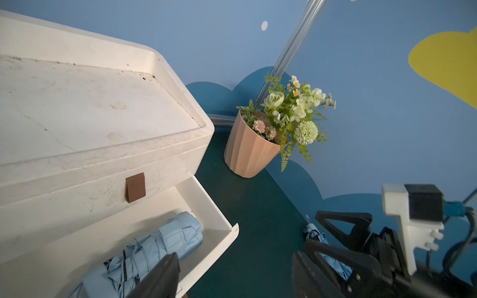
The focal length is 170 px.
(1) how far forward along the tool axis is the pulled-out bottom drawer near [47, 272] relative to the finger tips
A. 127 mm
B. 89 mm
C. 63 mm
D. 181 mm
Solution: C
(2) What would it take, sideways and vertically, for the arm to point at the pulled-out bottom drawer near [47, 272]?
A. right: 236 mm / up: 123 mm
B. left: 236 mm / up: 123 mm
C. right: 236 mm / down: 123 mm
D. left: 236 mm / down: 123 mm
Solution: D
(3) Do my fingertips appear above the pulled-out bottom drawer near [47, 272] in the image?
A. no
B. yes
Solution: B
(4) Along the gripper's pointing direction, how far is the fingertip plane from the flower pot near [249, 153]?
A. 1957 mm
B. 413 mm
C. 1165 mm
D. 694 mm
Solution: B
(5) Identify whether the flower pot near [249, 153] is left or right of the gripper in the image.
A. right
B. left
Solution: A
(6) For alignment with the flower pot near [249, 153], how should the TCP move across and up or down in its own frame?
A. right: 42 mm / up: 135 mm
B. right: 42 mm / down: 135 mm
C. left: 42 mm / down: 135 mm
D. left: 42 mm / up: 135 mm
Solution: B
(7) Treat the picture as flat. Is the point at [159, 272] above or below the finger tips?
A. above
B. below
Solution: B
